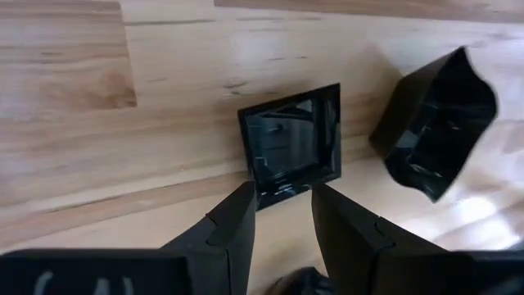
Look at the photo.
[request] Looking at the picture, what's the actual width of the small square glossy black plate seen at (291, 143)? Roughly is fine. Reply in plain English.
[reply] About 0.06 metres, judging by the image.
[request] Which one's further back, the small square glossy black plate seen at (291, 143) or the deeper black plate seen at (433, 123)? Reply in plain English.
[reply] The deeper black plate is further.
